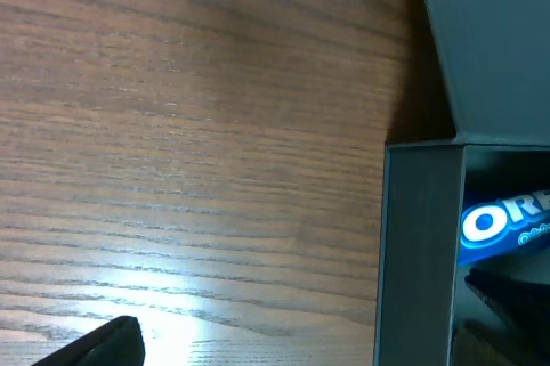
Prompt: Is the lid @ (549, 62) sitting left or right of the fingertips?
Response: right

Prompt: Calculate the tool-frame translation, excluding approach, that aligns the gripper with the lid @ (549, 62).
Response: right by 5.4 in, then up by 2.2 in

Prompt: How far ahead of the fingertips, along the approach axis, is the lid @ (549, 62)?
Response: 5.5 in

